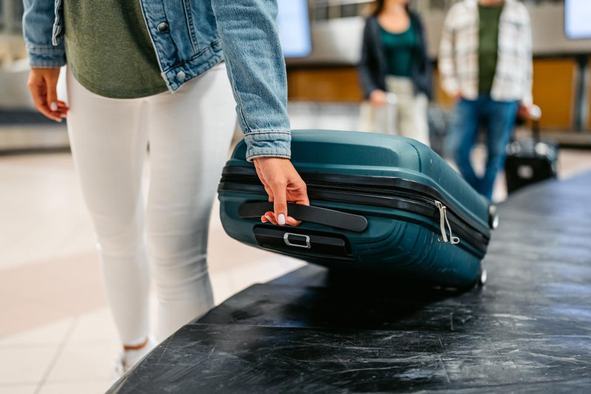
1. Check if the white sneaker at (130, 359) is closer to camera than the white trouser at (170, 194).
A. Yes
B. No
B
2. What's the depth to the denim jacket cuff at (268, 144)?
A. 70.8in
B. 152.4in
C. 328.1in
A
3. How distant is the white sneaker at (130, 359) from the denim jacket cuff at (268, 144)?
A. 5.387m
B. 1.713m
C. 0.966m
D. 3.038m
C
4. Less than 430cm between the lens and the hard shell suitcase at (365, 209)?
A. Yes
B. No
A
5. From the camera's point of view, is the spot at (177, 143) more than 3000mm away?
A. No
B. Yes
A
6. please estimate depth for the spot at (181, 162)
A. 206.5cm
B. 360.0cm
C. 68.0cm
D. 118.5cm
A
